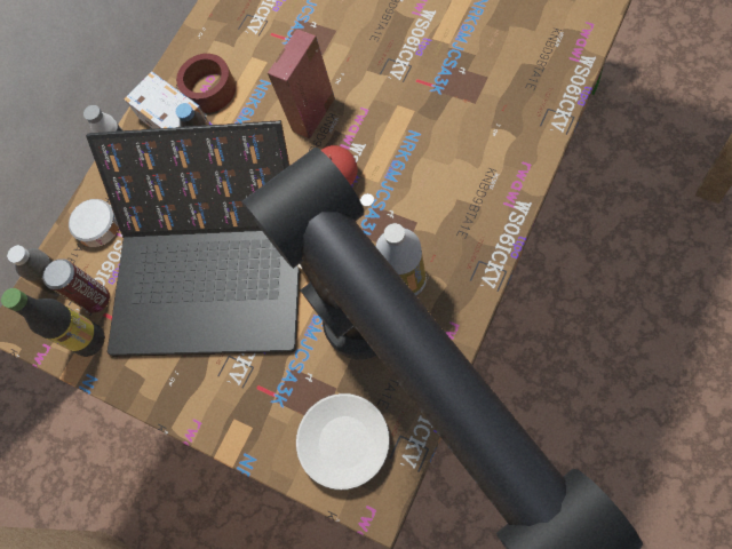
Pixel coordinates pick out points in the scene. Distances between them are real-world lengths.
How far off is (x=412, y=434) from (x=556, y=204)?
1.246m

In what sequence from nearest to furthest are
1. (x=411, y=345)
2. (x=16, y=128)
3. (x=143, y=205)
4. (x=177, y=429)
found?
(x=411, y=345) → (x=177, y=429) → (x=143, y=205) → (x=16, y=128)

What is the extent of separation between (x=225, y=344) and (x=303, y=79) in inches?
18.45

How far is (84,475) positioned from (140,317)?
1054 mm

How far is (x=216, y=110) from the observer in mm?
1404

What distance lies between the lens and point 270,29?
57.41 inches

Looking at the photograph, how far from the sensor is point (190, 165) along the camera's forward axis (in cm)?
121.9

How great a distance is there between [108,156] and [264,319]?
0.381 m

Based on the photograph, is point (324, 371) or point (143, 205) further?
point (143, 205)

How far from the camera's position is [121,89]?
6.067 feet

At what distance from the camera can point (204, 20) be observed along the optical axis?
4.889 ft

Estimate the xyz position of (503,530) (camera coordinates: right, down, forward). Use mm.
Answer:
(130, 241, 684)

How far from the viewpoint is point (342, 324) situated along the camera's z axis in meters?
1.027

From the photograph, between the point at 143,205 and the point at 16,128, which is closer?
the point at 143,205

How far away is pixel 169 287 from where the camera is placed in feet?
4.171

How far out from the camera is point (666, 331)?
2005mm

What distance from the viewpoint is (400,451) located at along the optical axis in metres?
1.131

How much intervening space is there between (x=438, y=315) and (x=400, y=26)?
59.3 centimetres

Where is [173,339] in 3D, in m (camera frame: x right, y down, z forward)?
(-0.328, 0.110, 1.237)

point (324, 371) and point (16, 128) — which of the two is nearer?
point (324, 371)

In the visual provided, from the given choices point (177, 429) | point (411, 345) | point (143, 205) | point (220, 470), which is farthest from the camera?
point (220, 470)

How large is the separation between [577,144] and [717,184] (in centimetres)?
42.1

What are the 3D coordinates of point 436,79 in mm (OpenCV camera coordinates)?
(132, -366, 1363)
